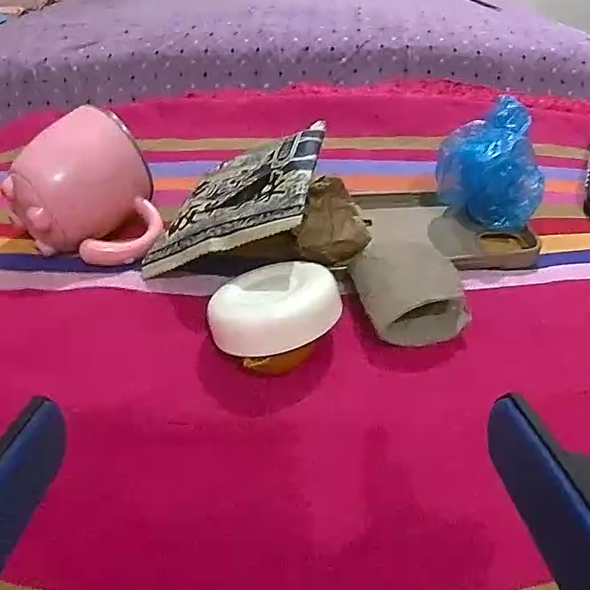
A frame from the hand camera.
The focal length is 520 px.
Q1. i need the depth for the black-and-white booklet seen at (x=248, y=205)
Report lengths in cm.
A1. ~25.7 cm.

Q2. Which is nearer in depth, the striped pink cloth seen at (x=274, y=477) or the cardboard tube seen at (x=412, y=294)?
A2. The striped pink cloth.

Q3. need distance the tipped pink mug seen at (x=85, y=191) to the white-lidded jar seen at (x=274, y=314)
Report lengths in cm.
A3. ~13.5 cm.

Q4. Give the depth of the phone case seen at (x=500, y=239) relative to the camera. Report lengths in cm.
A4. ~30.5 cm.

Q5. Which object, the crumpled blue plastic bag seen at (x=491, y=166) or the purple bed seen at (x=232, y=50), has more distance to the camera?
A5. The purple bed.

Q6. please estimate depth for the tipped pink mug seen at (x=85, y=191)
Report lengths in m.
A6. ~0.275 m.

